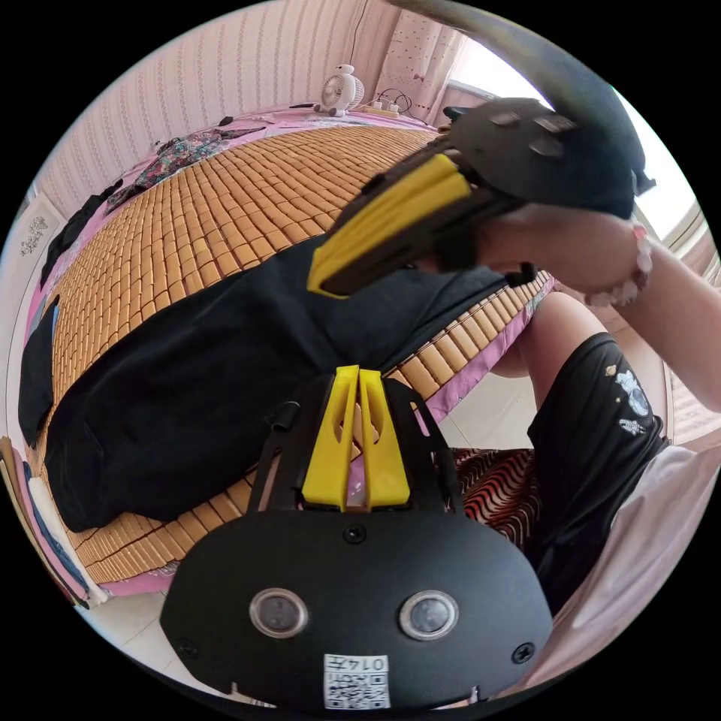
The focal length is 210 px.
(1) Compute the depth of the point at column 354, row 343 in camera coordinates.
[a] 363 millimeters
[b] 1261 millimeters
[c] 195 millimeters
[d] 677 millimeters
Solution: [c]
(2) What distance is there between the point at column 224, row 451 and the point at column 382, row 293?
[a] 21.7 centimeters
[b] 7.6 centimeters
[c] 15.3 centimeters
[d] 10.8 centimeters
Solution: [a]
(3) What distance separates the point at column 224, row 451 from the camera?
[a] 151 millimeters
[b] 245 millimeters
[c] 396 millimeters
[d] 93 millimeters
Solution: [a]
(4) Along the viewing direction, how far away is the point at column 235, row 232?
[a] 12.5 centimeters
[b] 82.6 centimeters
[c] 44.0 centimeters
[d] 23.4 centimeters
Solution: [d]
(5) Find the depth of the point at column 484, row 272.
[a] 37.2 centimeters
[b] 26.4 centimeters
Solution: [b]
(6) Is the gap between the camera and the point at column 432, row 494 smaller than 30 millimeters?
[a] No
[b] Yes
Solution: [a]
